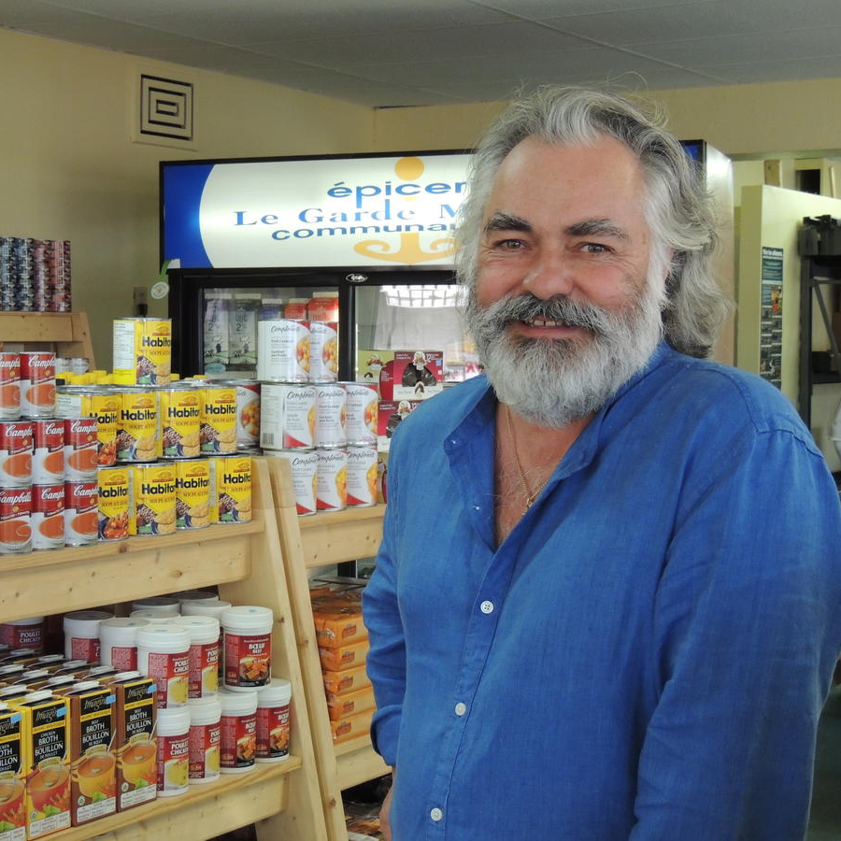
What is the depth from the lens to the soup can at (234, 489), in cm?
292.7
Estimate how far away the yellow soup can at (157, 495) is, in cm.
274.0
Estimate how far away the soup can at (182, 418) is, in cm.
282.8
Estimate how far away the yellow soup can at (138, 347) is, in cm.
287.0
